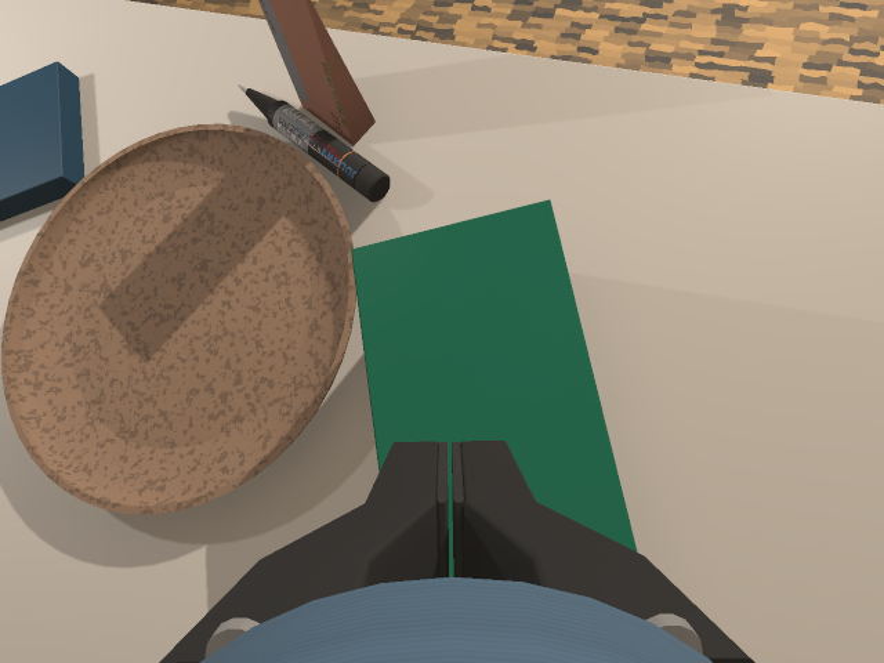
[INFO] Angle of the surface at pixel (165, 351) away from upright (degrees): 90
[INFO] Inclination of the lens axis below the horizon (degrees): 72
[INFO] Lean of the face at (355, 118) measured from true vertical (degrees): 0
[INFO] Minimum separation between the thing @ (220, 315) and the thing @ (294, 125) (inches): 0.2
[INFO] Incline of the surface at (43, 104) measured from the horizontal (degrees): 0
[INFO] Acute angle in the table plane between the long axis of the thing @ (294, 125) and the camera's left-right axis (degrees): 41
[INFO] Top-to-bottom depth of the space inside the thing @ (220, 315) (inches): 0.6
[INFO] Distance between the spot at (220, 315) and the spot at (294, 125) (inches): 4.6
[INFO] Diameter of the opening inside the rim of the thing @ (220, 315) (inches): 8.5
